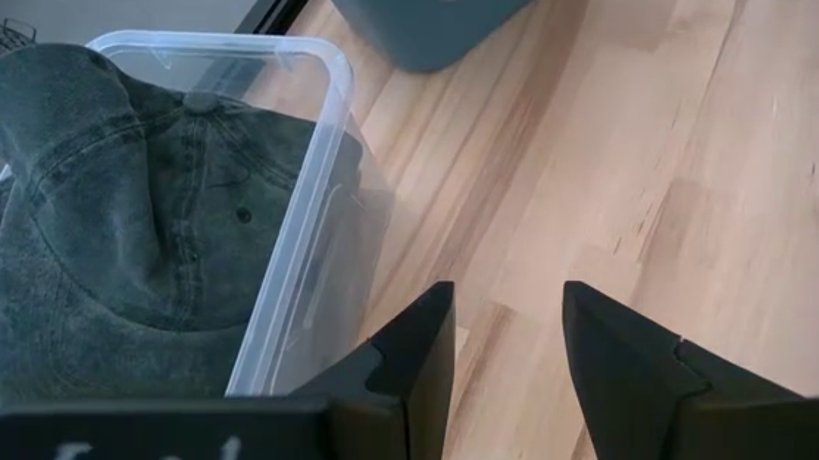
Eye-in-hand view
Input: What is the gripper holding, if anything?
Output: Nothing
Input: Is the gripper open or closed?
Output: The gripper is open, with a gap between its two fingers.
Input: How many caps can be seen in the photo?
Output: One cap
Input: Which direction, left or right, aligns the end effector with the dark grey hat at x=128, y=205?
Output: left
